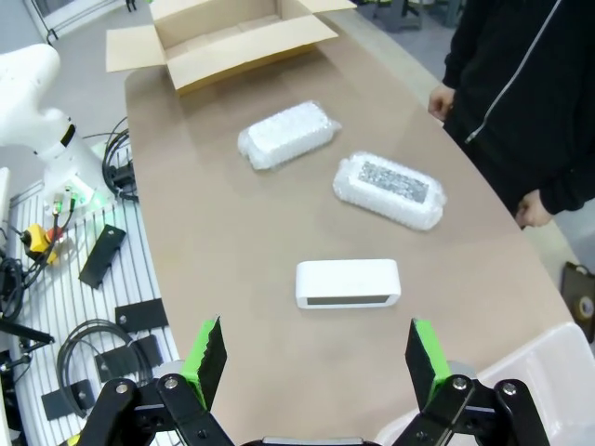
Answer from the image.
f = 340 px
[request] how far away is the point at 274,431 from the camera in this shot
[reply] 39.7 centimetres
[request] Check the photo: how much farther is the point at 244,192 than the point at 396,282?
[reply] 15.8 centimetres
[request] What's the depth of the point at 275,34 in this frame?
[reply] 62.1 centimetres
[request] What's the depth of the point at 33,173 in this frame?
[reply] 178.0 centimetres
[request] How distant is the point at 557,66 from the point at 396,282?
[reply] 47.4 centimetres
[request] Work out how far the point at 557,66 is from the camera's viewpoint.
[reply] 40.4 centimetres
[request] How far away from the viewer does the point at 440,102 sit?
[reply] 80.8 centimetres
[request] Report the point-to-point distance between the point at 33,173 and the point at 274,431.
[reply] 235.3 centimetres
